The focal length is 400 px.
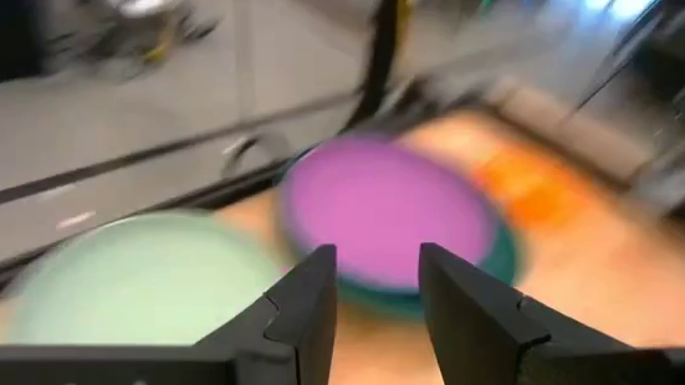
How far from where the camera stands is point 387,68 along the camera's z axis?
1.713 meters

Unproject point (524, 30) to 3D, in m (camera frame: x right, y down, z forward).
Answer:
(2.099, -1.878, 4.670)

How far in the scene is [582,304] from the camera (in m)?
0.427

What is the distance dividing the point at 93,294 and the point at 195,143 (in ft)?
5.948

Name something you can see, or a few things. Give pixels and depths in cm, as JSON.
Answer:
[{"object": "purple plate", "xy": [383, 211], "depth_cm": 42.2}]

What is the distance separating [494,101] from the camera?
759 millimetres

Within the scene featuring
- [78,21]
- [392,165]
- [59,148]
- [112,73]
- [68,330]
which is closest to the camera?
[68,330]

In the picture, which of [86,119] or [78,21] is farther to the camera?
[78,21]

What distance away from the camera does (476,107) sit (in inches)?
28.45

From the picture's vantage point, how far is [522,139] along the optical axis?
67.2cm

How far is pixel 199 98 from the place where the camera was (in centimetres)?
234.2

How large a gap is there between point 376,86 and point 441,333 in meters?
1.788

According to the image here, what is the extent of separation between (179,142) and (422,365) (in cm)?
191.7

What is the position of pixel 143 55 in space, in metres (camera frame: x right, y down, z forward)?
(-1.270, -0.876, 2.544)

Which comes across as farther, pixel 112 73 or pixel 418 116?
pixel 112 73

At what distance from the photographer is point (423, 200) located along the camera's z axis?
17.58 inches

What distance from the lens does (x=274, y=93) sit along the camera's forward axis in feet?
8.372

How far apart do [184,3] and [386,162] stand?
140.41 inches
